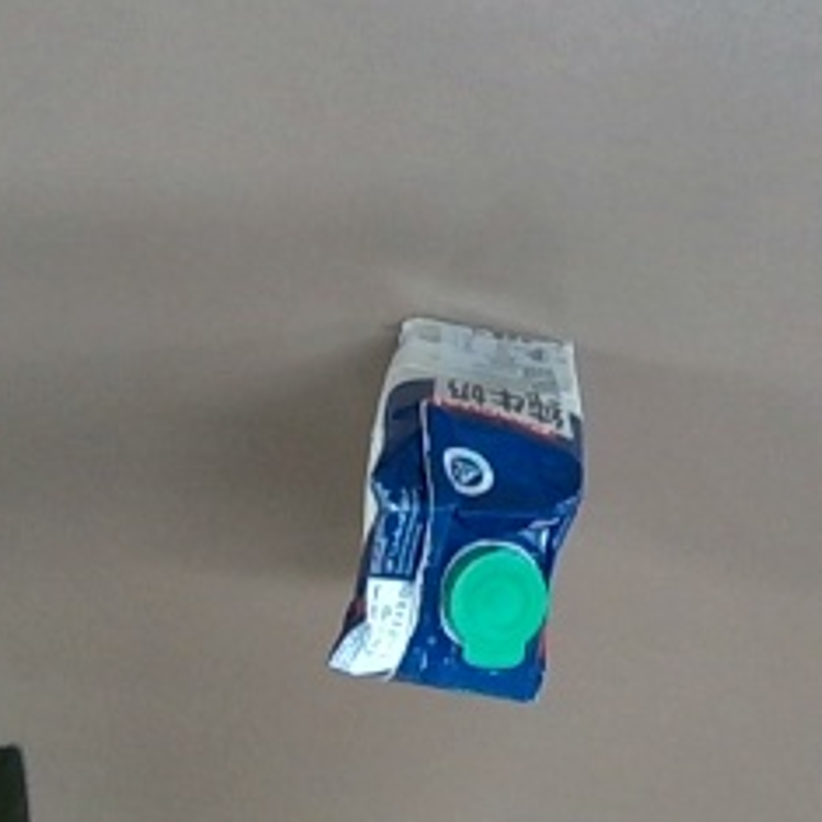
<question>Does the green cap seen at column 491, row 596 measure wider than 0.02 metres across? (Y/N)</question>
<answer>Y</answer>
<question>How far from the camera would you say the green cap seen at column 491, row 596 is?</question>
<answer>about 40.9 centimetres</answer>
